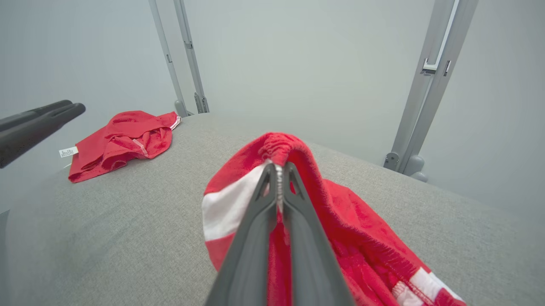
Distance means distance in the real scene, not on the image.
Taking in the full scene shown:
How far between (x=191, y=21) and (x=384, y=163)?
100.4 cm

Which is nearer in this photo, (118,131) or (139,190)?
(139,190)

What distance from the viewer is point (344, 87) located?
637mm

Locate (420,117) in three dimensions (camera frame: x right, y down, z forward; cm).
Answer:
(39.3, -9.3, 55.1)

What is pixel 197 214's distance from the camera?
29.6cm

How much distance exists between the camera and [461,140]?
0.51 metres

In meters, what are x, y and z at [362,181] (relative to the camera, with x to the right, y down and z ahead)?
(0.146, 0.047, 0.343)

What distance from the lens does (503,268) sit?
214mm

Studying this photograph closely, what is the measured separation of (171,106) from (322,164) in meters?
0.94

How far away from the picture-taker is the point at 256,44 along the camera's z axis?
77.4cm

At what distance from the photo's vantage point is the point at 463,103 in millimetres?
481

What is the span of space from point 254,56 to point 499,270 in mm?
837

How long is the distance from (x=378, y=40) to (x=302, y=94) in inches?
11.12

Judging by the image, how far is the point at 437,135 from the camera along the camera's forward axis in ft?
1.79

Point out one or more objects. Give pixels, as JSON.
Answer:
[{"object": "garment", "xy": [341, 229]}]

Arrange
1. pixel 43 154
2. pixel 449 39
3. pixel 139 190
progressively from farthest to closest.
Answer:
pixel 43 154
pixel 449 39
pixel 139 190

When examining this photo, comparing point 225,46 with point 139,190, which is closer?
point 139,190

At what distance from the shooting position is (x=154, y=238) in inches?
10.61
